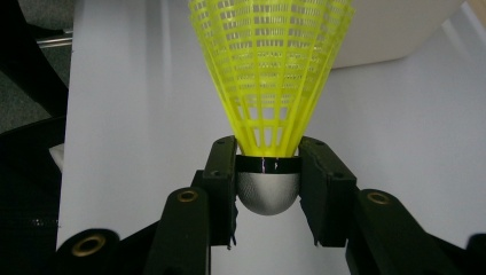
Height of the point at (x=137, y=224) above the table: 0.0 centimetres
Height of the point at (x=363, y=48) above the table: 4.1 centimetres
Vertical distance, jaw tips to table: 13.4 centimetres
